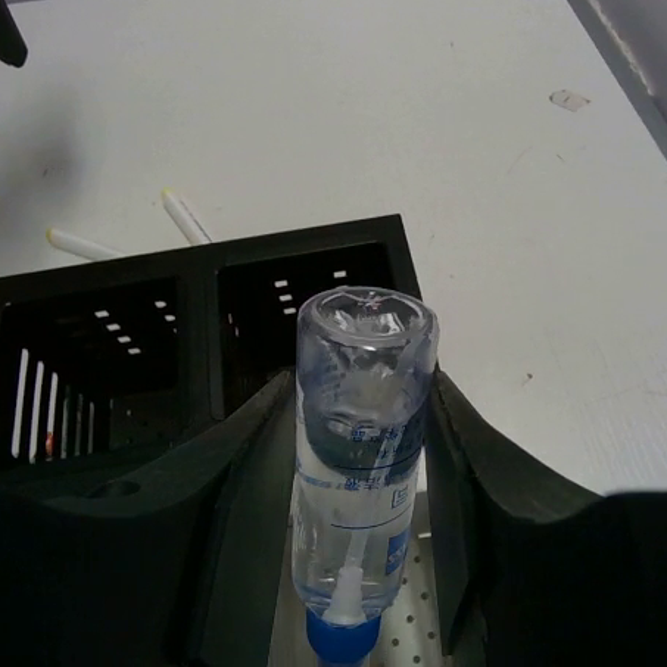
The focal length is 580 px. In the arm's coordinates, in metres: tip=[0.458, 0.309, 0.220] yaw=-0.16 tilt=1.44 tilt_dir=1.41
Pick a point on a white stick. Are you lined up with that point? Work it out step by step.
White stick: pixel (175, 206)
Going straight down, the gripper lands at: (363, 386)
Error right in the picture ~ -0.154 m
Error up in the picture ~ 0.240 m
Picture right, in the arm's axes = (cos(yaw), sin(yaw)) = (cos(-0.16), sin(-0.16)) = (0.987, -0.159)
Picture up, in the arm's axes = (-sin(yaw), cos(yaw)) = (0.159, 0.987)
Move = error right * picture right + error up * picture up = -0.154 * (0.987, -0.159) + 0.240 * (0.159, 0.987) = (-0.114, 0.261) m
Goal = tip + move = (0.458, 0.309) + (-0.114, 0.261) = (0.344, 0.570) m
Length of the move = sqrt((-0.114)**2 + 0.261**2) = 0.285 m
Lined up (within 0.02 m)? 0.285 >= 0.02, so no
